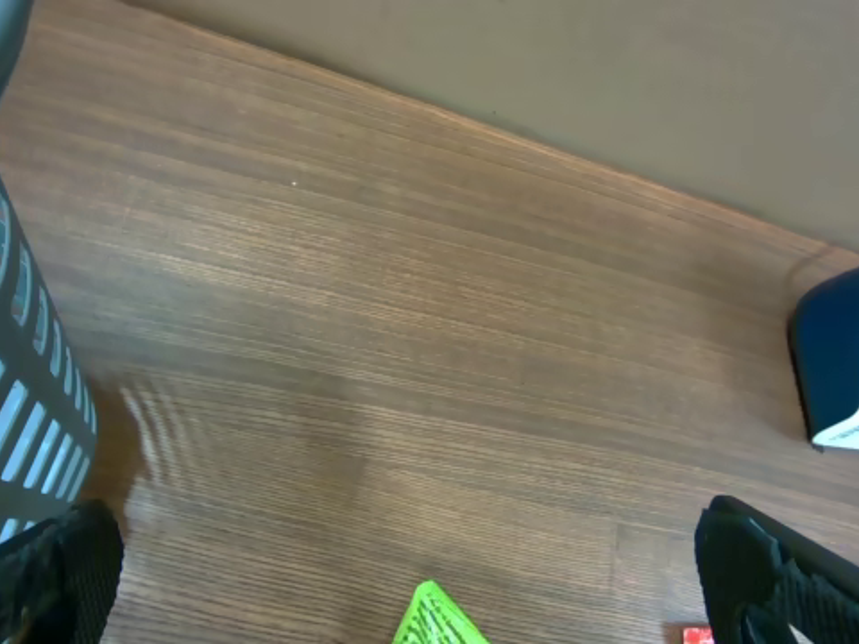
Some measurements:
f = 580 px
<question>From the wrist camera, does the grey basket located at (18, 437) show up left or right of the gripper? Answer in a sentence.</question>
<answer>The answer is left.</answer>
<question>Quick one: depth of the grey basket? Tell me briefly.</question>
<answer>Roughly 0.193 m.</answer>
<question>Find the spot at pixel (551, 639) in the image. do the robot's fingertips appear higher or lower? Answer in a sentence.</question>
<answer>In the image, the robot's fingertips appear higher than the spot at pixel (551, 639).</answer>
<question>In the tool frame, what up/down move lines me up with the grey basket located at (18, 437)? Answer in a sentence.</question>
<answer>You'd move 0.047 m down.</answer>
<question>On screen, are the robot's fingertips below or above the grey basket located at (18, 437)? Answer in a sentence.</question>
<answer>In the image, the robot's fingertips are below the grey basket located at (18, 437).</answer>
